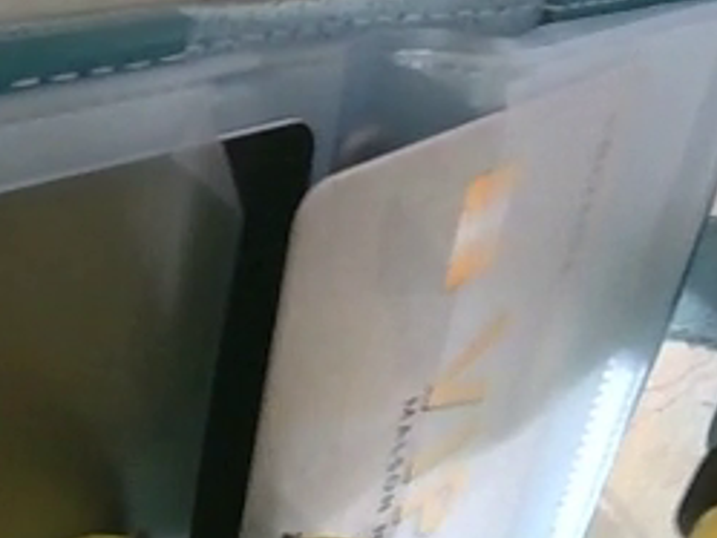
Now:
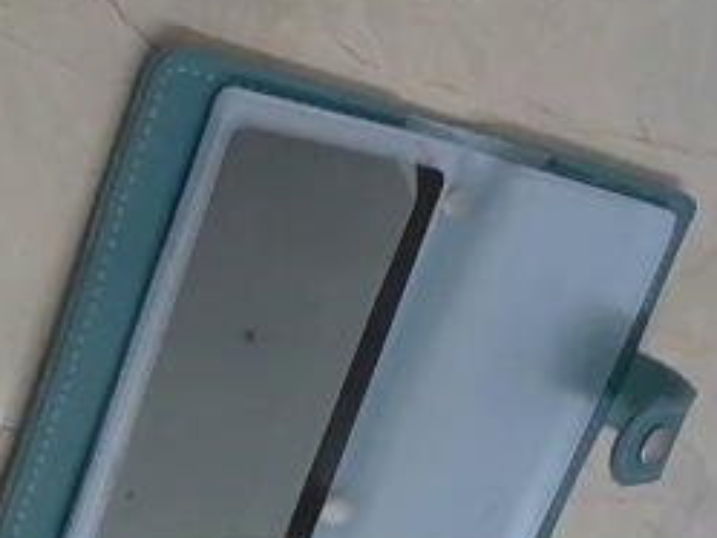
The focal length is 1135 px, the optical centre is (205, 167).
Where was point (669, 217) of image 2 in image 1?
out of view
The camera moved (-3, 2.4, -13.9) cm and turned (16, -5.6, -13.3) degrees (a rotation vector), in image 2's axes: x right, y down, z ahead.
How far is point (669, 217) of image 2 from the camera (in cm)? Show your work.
Match in image 1: out of view, so can't triangulate
Depth by eye ~ 26.6 cm
